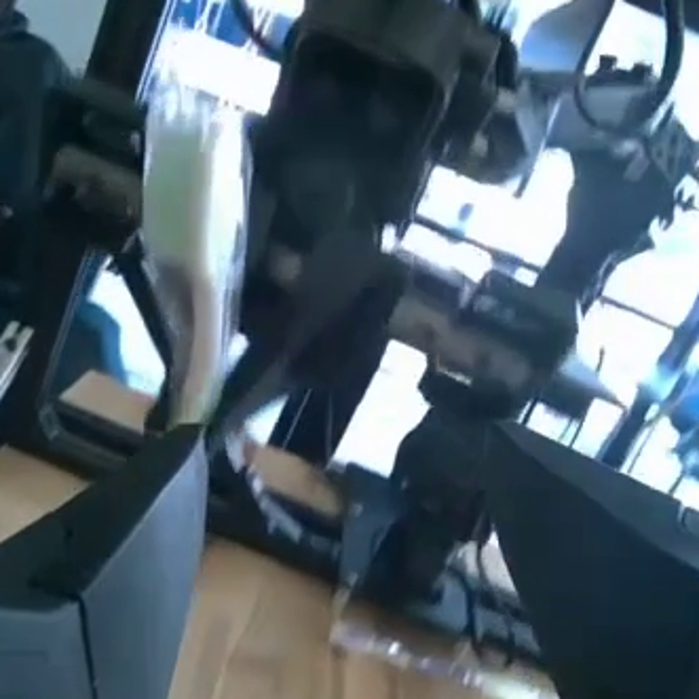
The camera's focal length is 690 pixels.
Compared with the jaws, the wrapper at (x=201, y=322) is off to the left.
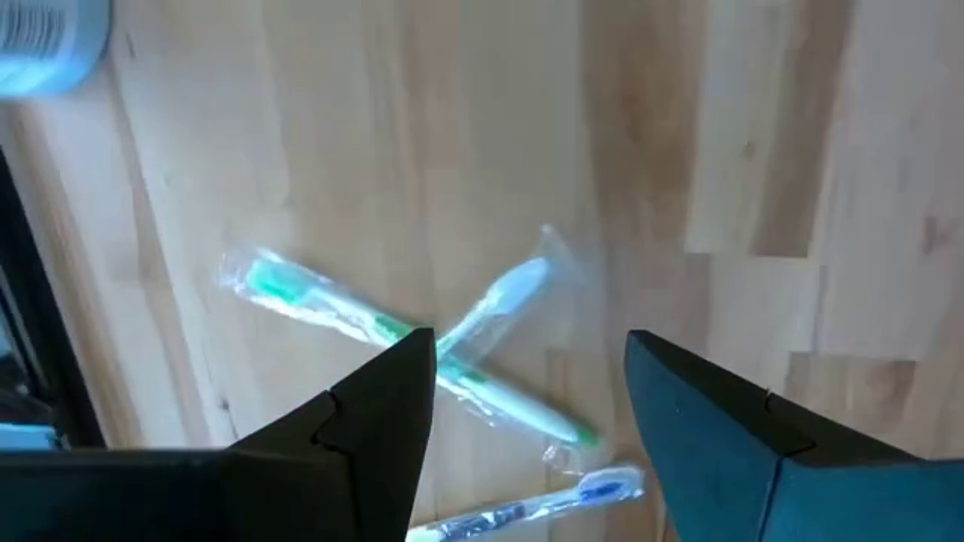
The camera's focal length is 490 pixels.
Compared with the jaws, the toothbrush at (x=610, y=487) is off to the right.
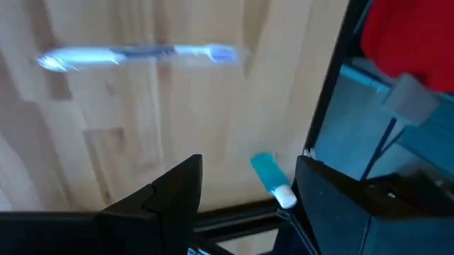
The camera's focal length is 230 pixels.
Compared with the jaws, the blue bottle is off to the right.
